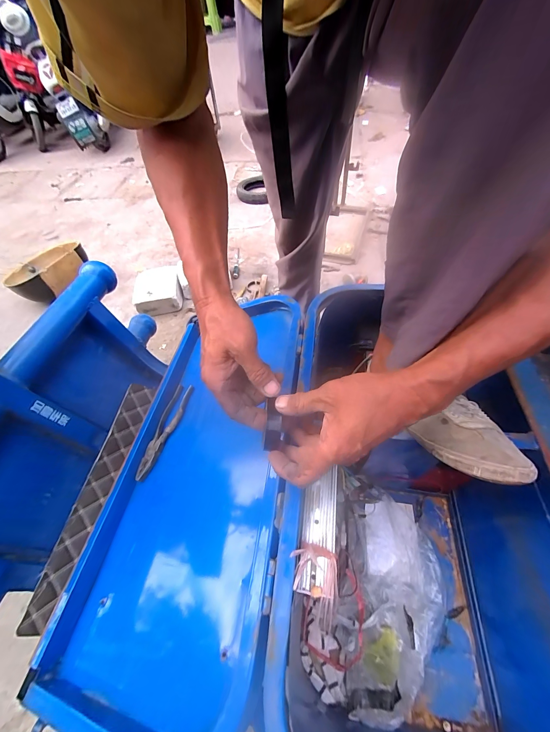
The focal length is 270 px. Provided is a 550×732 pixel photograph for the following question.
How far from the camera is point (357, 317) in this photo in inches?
24.78

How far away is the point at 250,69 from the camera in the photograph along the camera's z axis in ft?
1.46

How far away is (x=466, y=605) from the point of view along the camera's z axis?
1.475 ft

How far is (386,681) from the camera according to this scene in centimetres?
37.8

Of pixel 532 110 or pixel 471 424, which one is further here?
pixel 471 424

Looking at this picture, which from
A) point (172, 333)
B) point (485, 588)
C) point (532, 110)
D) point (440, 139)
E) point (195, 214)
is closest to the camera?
point (532, 110)

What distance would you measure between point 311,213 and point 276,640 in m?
0.69

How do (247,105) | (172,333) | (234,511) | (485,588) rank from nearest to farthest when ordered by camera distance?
(485,588), (247,105), (234,511), (172,333)

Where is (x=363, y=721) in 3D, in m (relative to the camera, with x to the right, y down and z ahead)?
(0.120, 0.484, 0.370)

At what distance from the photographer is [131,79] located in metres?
0.24

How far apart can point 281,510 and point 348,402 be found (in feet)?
0.57

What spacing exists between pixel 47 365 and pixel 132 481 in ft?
0.86

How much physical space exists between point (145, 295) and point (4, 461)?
2.920 feet

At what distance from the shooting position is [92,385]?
61.8cm

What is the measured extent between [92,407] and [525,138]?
2.531 ft

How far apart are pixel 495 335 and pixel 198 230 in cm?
30.9

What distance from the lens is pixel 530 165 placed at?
0.17 metres

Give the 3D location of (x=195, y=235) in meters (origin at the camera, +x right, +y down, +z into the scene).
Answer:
(-0.089, -0.147, 0.306)

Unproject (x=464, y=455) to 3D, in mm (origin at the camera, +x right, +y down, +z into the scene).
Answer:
(203, 96, 291)

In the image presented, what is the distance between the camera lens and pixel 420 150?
204mm

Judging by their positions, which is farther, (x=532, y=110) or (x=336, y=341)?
(x=336, y=341)

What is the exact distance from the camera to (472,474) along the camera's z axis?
11.26 inches
